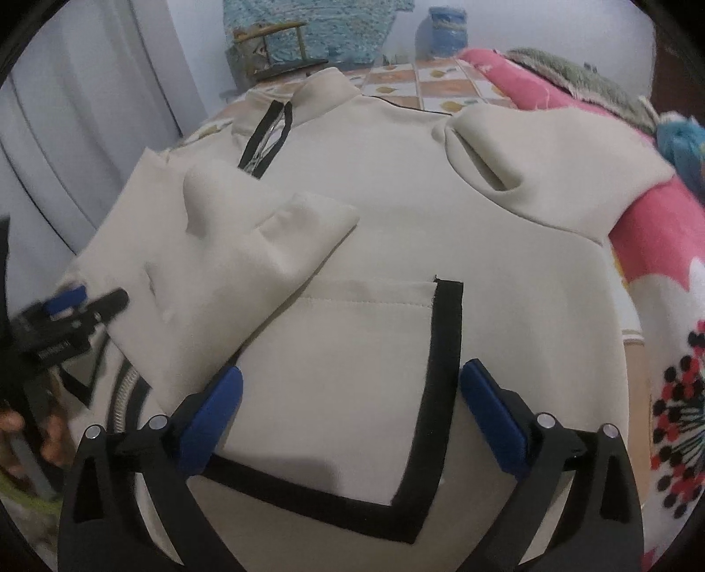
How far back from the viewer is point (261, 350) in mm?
129

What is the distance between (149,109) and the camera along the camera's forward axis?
1.052 meters

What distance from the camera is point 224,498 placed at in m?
0.088

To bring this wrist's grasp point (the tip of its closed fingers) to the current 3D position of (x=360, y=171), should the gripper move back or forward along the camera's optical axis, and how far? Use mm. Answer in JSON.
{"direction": "forward", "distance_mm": 77}

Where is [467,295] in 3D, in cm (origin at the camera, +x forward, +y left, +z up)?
(12.9, -6.0, -0.2)

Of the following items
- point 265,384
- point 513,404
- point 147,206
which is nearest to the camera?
point 513,404

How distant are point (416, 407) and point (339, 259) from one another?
3.56 inches

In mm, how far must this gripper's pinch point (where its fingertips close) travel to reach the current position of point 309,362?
21

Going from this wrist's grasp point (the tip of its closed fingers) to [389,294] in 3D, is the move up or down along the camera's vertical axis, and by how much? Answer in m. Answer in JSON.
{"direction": "up", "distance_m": 0.035}

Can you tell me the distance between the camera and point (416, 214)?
168 mm

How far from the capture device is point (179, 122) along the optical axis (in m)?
1.359

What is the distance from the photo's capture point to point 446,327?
121 mm

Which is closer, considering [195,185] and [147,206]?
[195,185]

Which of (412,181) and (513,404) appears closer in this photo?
(513,404)

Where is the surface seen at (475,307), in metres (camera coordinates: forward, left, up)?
(0.124, -0.062, -0.008)

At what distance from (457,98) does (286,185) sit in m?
0.305

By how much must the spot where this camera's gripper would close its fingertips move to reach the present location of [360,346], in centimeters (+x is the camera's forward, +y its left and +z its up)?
(-0.5, -0.4, 1.1)

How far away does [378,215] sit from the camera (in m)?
0.172

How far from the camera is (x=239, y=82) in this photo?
1.485 meters

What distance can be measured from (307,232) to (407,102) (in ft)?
1.017

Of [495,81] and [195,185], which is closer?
[195,185]

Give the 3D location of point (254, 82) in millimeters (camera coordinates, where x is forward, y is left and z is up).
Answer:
(1084, 514, 1135)

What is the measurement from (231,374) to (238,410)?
26 millimetres

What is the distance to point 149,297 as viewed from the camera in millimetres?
156

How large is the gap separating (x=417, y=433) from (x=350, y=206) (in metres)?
0.146

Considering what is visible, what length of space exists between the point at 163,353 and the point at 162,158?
336 mm

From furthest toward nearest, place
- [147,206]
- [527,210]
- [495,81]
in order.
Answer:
[495,81]
[147,206]
[527,210]
